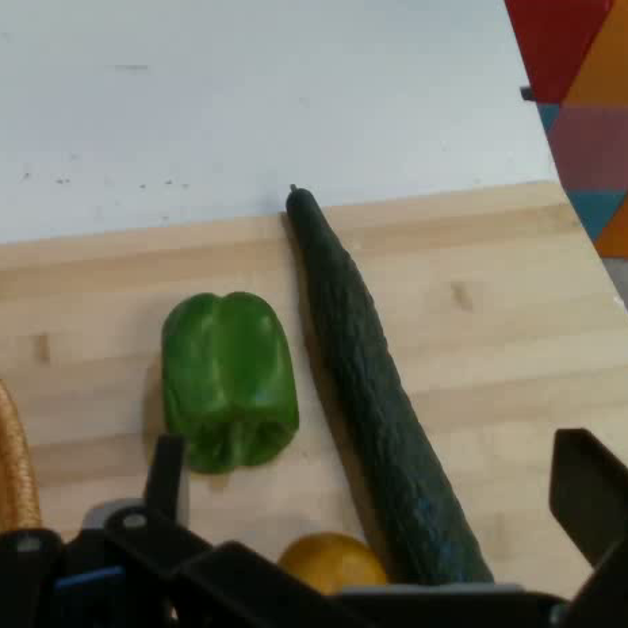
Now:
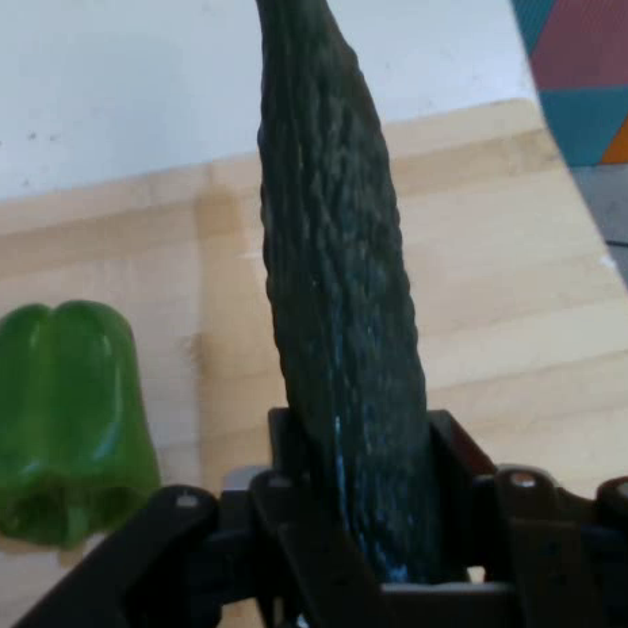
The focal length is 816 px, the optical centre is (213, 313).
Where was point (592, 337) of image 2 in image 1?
[606, 353]
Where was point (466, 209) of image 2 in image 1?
[511, 256]
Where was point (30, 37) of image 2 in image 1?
[163, 108]
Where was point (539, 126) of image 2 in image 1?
[563, 201]
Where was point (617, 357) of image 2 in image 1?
[626, 368]
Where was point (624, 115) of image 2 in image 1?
[606, 218]
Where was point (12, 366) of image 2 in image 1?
[199, 331]
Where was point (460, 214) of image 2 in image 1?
[507, 259]
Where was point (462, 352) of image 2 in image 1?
[510, 358]
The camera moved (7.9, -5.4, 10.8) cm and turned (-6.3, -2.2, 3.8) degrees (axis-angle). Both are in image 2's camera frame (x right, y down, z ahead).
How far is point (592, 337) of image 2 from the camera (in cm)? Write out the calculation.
In image 1: (606, 353)
Lens distortion: small
With the camera's turn undone = (606, 353) rotated by (6.3, 2.2, -3.8) degrees = (645, 235)
Disparity in y = 235 - 337 = -102 px
Pixels from centre = 235 - 313 = -78 px
Depth = (focal length × move down - pixels from centre × move ahead) / disparity = (816 × (-5.4) - (-78) × 10.8) / (-102) = (-4406.4 - (-842.4)) / (-102) = -3564 / (-102) = 34.9 cm
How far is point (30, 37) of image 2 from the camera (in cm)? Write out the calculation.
In image 1: (163, 108)
Lens distortion: small
With the camera's turn undone = (163, 108) rotated by (6.3, 2.2, -3.8) degrees = (176, 13)
Disparity in x = 176 - 30 = 146 px
Pixels from centre = 176 - 213 = -37 px
Depth = (focal length × move right - pixels from centre × move ahead) / disparity = (816 × 7.9 - (-37) × 10.8) / 146 = (6446.4 - (-399.6)) / 146 = 6846 / 146 = 46.9 cm
